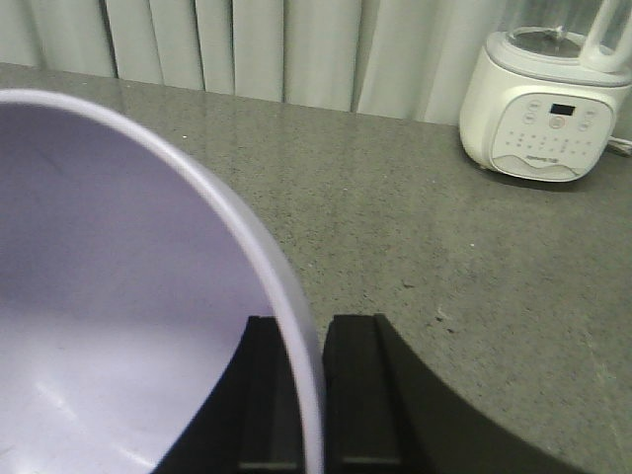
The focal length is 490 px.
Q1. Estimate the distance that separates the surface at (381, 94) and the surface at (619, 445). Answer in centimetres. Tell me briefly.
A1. Best guess: 64.4 centimeters.

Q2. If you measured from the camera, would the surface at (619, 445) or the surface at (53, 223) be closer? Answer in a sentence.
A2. The nearer one is the surface at (53, 223).

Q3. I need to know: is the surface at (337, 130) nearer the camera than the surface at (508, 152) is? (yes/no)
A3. No

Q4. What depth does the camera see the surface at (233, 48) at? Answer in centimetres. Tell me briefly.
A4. 88.7 centimeters, roughly.

